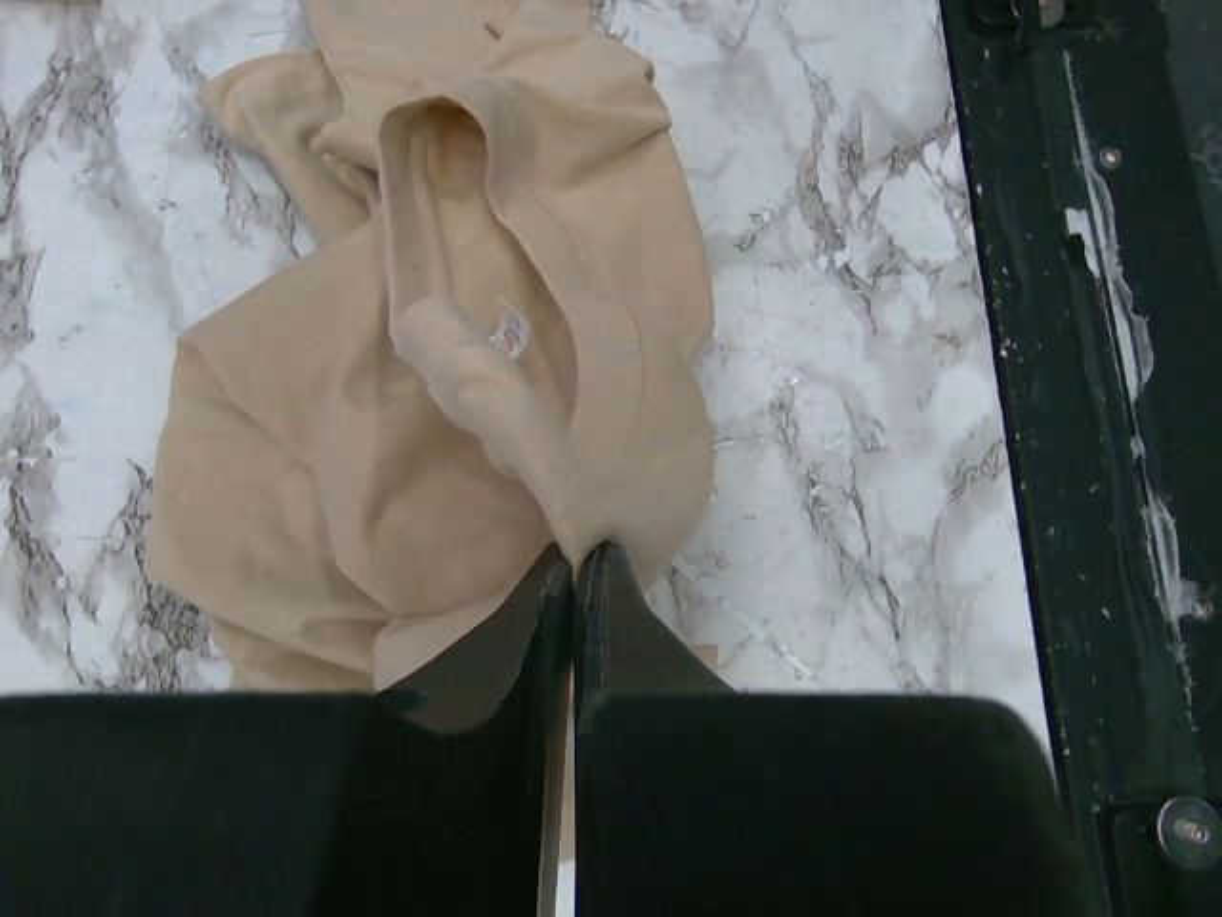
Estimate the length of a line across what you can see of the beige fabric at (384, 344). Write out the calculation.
Actual size: about 22.4 cm
Opposite edges: (180, 344), (699, 344)
Size in the image = 699 - 180 = 519 px
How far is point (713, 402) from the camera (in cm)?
36.6
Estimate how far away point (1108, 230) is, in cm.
39.4
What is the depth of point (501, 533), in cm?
29.5
